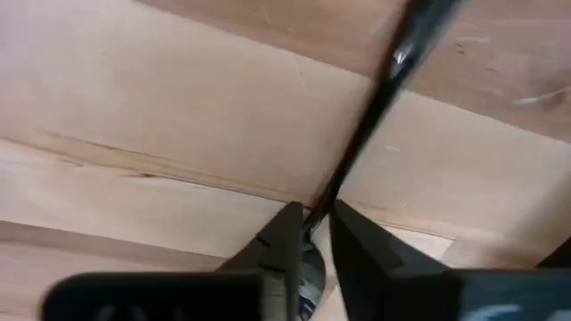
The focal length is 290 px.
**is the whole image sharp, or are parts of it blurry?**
It's soft overall, and the parts nearest the camera at the bottom are clearly blurred.

**Tell me the distance between the thin handle at x=334, y=192 and the point at x=308, y=268. Roughly is fine.**
3 cm

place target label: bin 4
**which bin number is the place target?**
bin 4

**Estimate the distance from the camera to the spot at pixel x=343, y=148. Roughly is fine.**
9 cm

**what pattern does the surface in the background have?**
wood grain with plank seams

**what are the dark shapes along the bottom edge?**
They look like the black fingers of the gripper.

